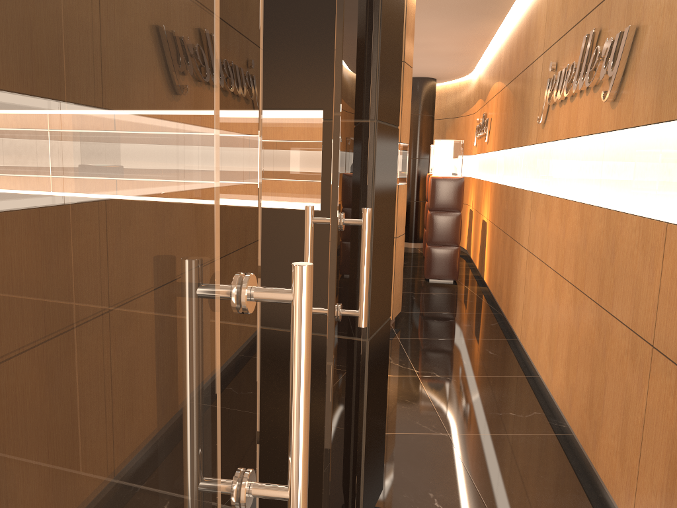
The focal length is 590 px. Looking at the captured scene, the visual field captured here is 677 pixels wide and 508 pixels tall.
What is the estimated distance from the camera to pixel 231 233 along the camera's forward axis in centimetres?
61

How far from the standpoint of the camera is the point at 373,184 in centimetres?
230

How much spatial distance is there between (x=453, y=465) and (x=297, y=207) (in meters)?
1.80

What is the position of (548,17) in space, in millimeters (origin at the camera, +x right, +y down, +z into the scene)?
(1711, -1927, 4780)

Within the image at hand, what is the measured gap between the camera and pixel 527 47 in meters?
5.64

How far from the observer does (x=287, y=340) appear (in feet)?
8.24

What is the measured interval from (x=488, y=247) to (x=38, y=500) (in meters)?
7.86

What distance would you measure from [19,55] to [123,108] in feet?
0.33

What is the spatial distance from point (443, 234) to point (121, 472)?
8.03 meters

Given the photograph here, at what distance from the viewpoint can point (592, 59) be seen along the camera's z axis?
3.33m

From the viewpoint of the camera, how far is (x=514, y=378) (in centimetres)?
465

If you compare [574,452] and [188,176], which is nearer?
[188,176]

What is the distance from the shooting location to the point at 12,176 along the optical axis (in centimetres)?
28

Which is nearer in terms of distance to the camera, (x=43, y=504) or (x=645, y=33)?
(x=43, y=504)

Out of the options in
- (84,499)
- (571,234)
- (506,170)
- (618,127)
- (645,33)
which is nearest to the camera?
(84,499)

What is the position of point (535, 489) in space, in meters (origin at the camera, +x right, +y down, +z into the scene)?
(1.02, 1.22, 3.05)

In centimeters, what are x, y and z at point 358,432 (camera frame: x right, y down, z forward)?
(8, 75, 245)

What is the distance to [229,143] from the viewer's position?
591 mm

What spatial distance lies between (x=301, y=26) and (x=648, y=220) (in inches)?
66.2

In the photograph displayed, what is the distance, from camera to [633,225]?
2.70 metres

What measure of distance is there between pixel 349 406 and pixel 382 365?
690 mm

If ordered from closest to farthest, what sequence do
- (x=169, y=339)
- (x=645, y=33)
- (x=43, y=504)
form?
(x=43, y=504) → (x=169, y=339) → (x=645, y=33)

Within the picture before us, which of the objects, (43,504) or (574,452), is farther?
(574,452)
